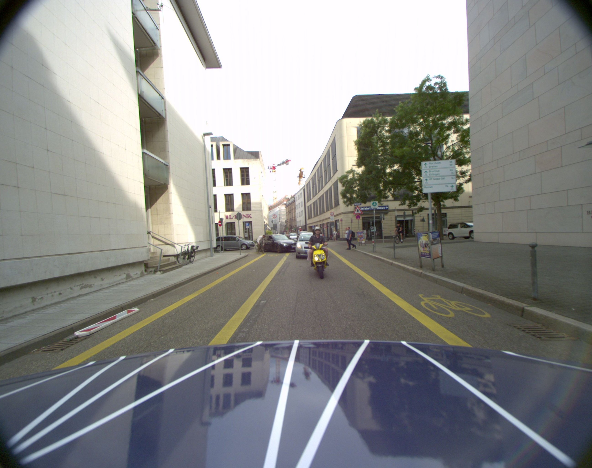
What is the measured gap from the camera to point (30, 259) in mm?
4560

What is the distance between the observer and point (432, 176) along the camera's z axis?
6511 millimetres

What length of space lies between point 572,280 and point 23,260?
40.7ft

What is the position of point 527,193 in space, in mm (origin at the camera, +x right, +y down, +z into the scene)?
(11223, -2088, 10135)

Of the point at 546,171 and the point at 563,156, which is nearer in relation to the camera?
the point at 563,156

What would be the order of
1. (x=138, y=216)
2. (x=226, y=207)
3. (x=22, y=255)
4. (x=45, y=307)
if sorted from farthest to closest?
(x=226, y=207) → (x=138, y=216) → (x=45, y=307) → (x=22, y=255)

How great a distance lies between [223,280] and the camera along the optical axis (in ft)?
26.8

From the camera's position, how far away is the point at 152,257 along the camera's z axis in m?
9.80

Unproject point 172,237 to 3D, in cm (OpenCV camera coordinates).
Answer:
(-631, 4, 1049)

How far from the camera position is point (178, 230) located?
1065 cm

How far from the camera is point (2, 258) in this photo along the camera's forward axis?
13.5 feet

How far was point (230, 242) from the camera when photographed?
22.0m

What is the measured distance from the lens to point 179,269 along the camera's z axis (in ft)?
32.2

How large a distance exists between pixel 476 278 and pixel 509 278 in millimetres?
687

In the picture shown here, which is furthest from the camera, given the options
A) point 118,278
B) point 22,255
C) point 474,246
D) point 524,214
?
point 474,246

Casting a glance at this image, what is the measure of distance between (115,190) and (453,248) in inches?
623

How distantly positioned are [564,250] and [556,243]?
0.47 m

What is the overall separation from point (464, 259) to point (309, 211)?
57.6 metres

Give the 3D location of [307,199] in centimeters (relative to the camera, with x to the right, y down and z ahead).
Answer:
(339, -1167, 6680)

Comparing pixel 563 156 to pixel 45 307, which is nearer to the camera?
pixel 45 307

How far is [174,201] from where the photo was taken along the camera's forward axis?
10506mm

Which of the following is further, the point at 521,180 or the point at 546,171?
the point at 521,180

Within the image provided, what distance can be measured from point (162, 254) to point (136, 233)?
265cm
